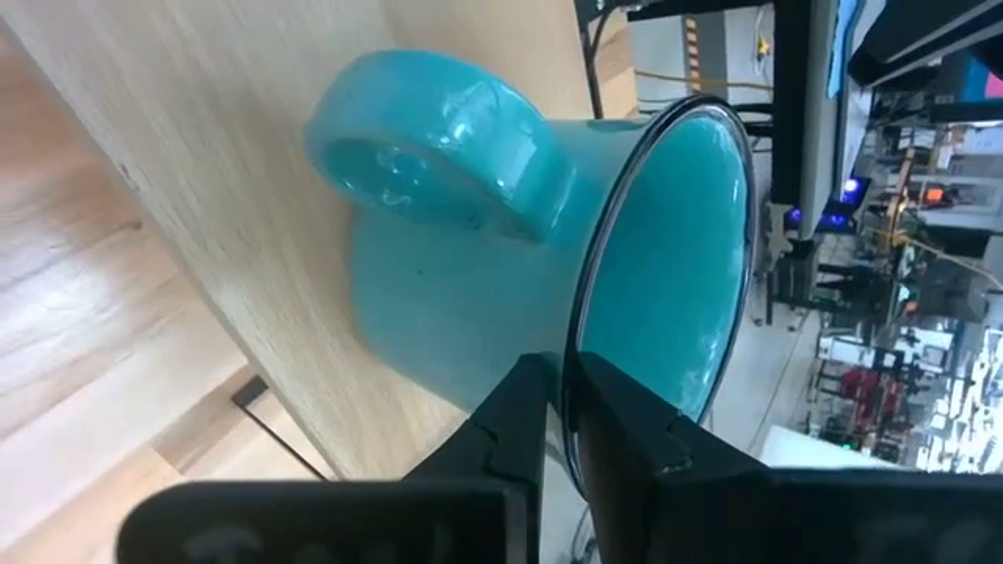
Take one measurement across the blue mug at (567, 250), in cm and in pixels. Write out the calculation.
True size ≈ 13.5 cm
Endpoints: (356, 216), (747, 279)
Size in the image = √((747 − 356)² + (279 − 216)²) = 396 px
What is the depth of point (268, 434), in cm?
31.6
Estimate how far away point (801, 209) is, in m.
0.775
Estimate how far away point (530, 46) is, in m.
0.213
